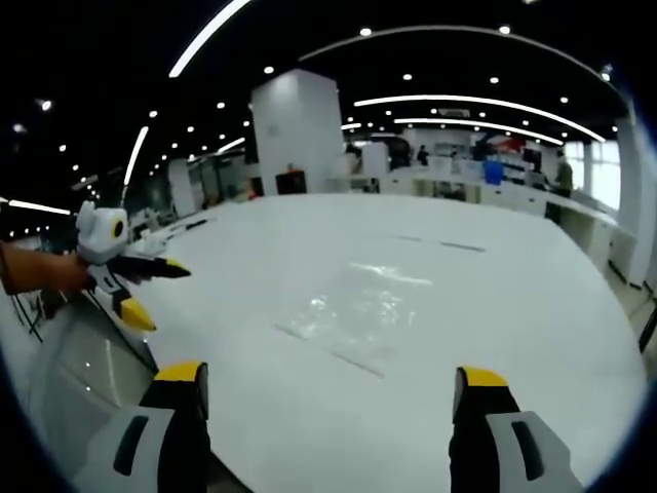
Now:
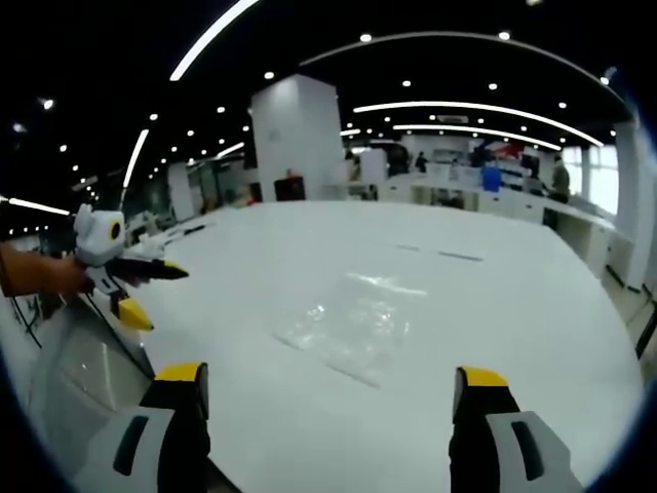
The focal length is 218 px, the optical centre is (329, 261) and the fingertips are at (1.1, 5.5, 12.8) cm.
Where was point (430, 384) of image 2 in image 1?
[434, 374]
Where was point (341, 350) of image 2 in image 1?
[346, 340]
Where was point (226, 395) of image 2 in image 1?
[228, 390]
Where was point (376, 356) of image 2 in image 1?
[380, 346]
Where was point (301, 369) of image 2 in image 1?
[304, 359]
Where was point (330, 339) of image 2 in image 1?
[333, 329]
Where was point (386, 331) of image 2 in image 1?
[391, 320]
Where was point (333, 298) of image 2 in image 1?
[336, 288]
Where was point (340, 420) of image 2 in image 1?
[344, 411]
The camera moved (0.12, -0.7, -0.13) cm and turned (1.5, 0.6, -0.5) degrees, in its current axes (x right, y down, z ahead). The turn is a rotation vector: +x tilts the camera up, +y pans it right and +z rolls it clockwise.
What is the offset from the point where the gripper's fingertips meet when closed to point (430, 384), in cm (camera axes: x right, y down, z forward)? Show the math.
Same point in image 1: (434, 374)
Lens distortion: too large to triangulate
Depth by eye ≈ 19.2 cm
Right of the camera ≈ 11.1 cm
Down from the camera ≈ 13.6 cm
From the fingertips = (right, down, depth) − fingertips = (11.1, 13.6, 19.2) − (1.1, 5.5, 12.8) = (10.0, 8.1, 6.4) cm
If I closed now, would that point be between the fingertips? no
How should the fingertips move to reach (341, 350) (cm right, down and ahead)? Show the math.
Same point in image 1: (346, 340)
Lens distortion: small
Corrected for the turn = (346, 340) rotated by (-1.5, -0.6, 0.5) degrees = (343, 347)
Disparity in y = 347 − 350 = -3 px, too small to triangulate
Depth by eye ≈ 25.8 cm
Right of the camera ≈ 1.5 cm
Down from the camera ≈ 11.3 cm
From the fingertips = (right, down, depth) − fingertips = (1.5, 11.3, 25.8) − (1.1, 5.5, 12.8) = (0.4, 5.8, 13.0) cm
If I closed now, would that point be between the fingertips? no
